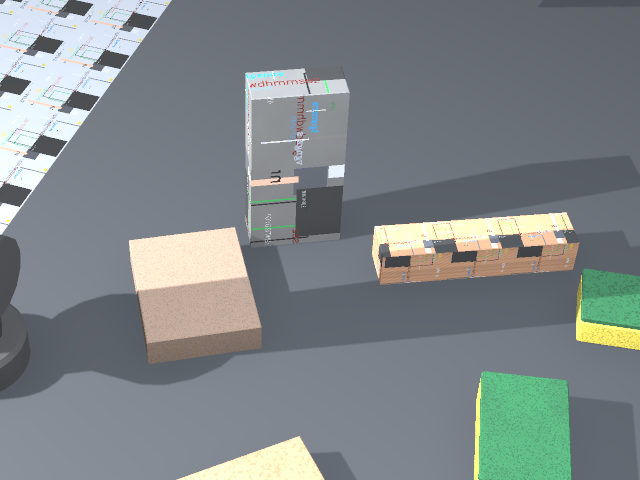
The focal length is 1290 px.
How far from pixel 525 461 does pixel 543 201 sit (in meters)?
0.355

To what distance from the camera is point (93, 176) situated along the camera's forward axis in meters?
1.284

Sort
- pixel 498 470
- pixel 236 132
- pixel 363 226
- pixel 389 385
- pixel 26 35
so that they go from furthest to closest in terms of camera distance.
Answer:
1. pixel 26 35
2. pixel 236 132
3. pixel 363 226
4. pixel 389 385
5. pixel 498 470

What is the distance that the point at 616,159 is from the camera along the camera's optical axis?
1337 millimetres

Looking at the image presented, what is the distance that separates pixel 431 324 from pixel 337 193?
149mm

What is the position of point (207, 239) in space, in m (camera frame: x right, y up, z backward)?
(-0.103, 0.000, -1.184)

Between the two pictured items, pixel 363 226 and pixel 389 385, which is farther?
pixel 363 226

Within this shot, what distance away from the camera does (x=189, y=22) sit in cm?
148.6

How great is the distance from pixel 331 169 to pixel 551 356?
0.257 meters

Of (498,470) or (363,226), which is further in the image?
(363,226)

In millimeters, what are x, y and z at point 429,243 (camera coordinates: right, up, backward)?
(100, -3, -1179)

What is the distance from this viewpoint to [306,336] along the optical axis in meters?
1.140

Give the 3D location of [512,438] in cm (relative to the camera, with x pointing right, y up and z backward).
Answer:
(15.2, -15.7, -102.0)

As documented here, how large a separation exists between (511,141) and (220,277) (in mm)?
377

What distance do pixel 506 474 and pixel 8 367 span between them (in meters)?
0.414

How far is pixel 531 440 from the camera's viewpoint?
40.15 inches

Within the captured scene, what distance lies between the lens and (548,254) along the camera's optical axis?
1194 millimetres

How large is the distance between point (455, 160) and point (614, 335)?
0.915 feet

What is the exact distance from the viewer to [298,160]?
1154 millimetres

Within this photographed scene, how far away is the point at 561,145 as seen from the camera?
1.350 meters

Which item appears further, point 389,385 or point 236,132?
point 236,132

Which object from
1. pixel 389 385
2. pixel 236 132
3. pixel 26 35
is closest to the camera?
pixel 389 385

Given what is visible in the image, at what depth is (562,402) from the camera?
1.049 m
